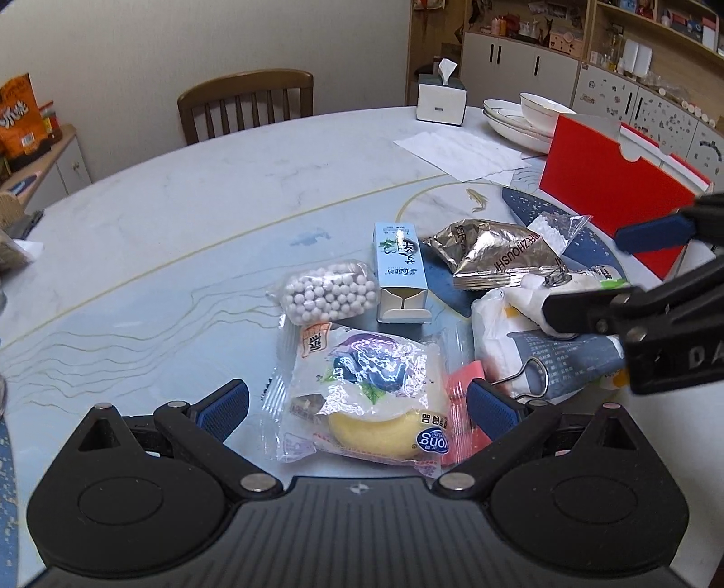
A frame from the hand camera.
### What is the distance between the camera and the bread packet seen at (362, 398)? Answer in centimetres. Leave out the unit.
13.9

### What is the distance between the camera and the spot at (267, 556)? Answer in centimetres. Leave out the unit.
4.0

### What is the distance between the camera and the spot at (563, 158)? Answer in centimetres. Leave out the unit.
33.1

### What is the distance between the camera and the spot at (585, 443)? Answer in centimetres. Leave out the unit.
6.4

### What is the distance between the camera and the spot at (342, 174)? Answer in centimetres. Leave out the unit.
37.4

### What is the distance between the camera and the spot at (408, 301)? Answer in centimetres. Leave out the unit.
20.5

